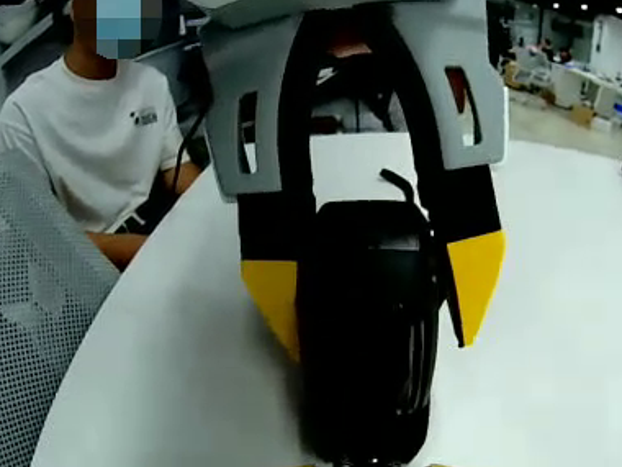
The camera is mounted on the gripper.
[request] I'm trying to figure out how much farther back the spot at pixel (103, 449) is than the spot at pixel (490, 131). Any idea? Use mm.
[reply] 41 mm
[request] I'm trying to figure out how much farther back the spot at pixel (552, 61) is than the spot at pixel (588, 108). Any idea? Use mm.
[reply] 479 mm
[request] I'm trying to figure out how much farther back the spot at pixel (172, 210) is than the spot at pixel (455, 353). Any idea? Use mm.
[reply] 191 mm
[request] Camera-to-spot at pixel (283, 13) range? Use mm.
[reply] 97 mm
